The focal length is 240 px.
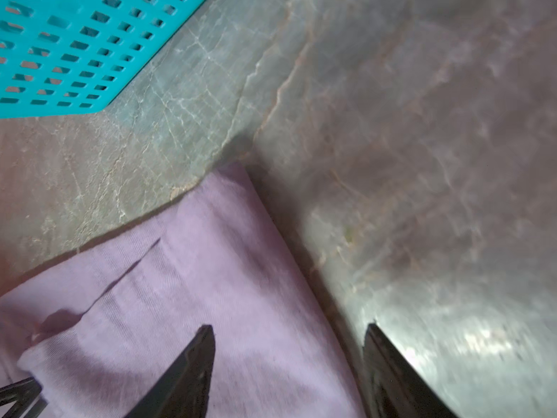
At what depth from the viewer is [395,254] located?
0.116 meters

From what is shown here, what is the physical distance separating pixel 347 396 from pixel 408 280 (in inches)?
2.57

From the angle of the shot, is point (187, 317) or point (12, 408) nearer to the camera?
point (187, 317)

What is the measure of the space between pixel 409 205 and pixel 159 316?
0.569 feet

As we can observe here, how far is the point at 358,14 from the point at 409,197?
0.085m

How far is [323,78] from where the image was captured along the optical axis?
12.3 cm

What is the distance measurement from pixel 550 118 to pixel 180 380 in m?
0.154

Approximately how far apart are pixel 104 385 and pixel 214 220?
164 mm

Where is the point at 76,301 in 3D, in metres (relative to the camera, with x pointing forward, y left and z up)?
(0.235, 0.192, -0.083)

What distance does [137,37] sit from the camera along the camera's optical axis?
0.464 feet

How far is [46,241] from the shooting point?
0.264 m

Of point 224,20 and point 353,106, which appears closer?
point 353,106

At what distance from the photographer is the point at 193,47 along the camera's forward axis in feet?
0.513

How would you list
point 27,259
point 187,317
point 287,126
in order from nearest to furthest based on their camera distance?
point 287,126 → point 187,317 → point 27,259

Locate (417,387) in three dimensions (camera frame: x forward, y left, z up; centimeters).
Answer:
(6.5, -3.8, -4.5)

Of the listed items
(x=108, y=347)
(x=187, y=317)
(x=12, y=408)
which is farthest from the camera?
(x=12, y=408)

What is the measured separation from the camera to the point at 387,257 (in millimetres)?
118

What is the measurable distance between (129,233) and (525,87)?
0.790 feet

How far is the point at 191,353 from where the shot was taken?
7.9 centimetres

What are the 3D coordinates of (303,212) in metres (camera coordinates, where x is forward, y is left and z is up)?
(0.135, -0.014, -0.002)

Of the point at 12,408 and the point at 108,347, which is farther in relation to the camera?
the point at 12,408

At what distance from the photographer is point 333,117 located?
12.3 centimetres

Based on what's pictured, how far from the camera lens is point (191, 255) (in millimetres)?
149
